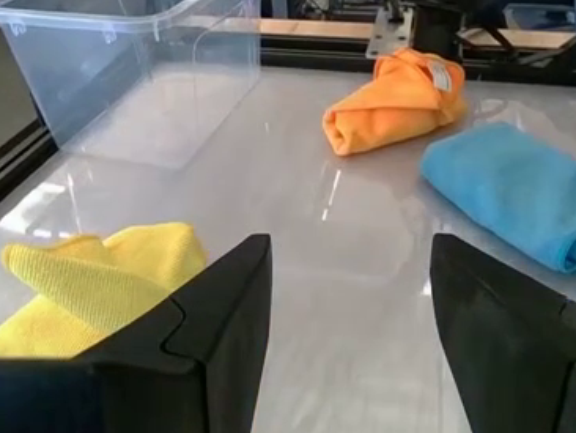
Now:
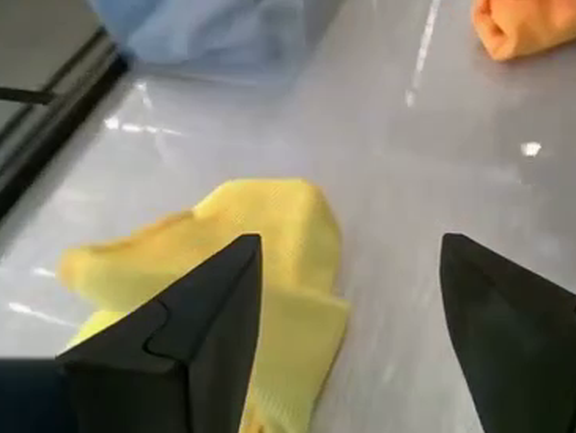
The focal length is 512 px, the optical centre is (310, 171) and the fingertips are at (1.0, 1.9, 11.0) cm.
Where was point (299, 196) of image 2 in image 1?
[178, 233]
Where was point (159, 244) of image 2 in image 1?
[73, 251]
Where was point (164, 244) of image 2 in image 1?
[77, 252]
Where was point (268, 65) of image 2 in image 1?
[170, 151]
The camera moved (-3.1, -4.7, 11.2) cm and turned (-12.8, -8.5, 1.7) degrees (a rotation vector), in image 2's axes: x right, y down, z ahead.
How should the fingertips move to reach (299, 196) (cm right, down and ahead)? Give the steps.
Same point in image 1: (178, 233)
Lens distortion: small
With the camera's turn undone = (178, 233) rotated by (12.8, 8.5, -1.7) degrees = (257, 120)
Shift in y = 120 - 196 = -76 px
Pixels from centre = 120 - 171 = -51 px
Depth = (focal length * move down - pixels from centre * move ahead) / shift = (512 * (-4.7) - (-51) * 11.2) / (-76) = (-2406.4 - (-571.2)) / (-76) = -1835.2 / (-76) = 24.1 cm
Right of the camera = (x - centre x) * depth / focal length = (299 - 310) * 24.1 / 512 = -0.5 cm
Down from the camera = (y - centre y) * depth / focal length = (196 - 171) * 24.1 / 512 = 1.2 cm
From the fingertips = (right, down, depth) - fingertips = (-0.5, 1.2, 24.1) - (1.0, 1.9, 11.0) = (-1.5, -0.7, 13.1) cm
Between the fingers? no
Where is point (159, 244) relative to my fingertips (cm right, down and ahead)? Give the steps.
Same point in image 1: (73, 251)
Lens distortion: small
With the camera's turn undone = (73, 251) rotated by (12.8, 8.5, -1.7) degrees = (163, 140)
Shift in y = 140 - 244 = -104 px
Pixels from centre = 140 - 171 = -31 px
Depth = (focal length * move down - pixels from centre * move ahead) / shift = (512 * (-4.7) - (-31) * 11.2) / (-104) = (-2406.4 - (-347.2)) / (-104) = -2059.2 / (-104) = 19.8 cm
Right of the camera = (x - centre x) * depth / focal length = (159 - 310) * 19.8 / 512 = -5.8 cm
Down from the camera = (y - centre y) * depth / focal length = (244 - 171) * 19.8 / 512 = 2.8 cm
From the fingertips = (right, down, depth) - fingertips = (-5.8, 2.8, 19.8) - (1.0, 1.9, 11.0) = (-6.8, 0.9, 8.8) cm
Between the fingers? no
